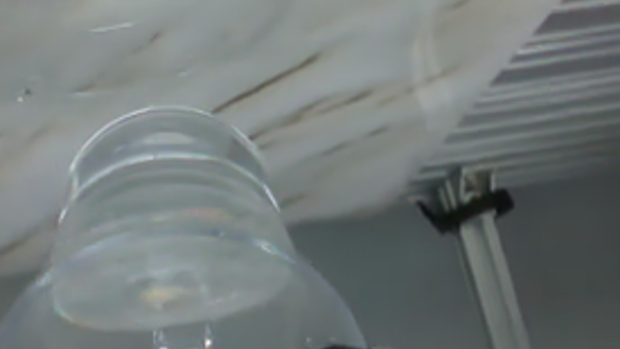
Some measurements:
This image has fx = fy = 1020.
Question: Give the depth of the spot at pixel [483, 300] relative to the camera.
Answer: Depth: 87.6 cm.

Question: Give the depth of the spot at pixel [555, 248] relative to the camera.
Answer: Depth: 96.0 cm.

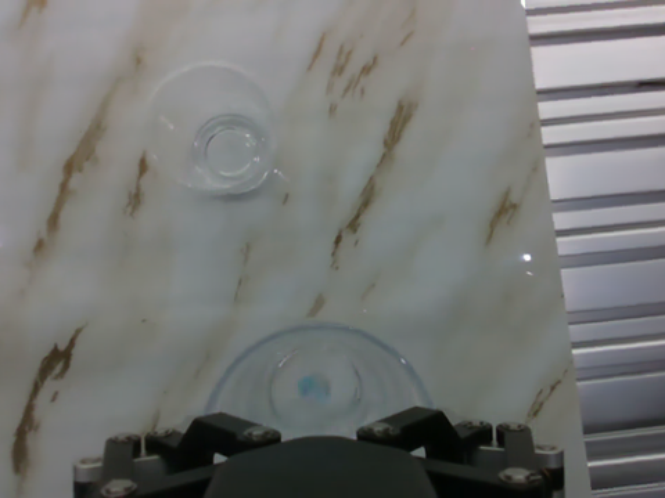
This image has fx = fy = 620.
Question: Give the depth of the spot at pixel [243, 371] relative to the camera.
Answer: Depth: 42.7 cm.

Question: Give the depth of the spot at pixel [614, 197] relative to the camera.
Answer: Depth: 44.3 cm.

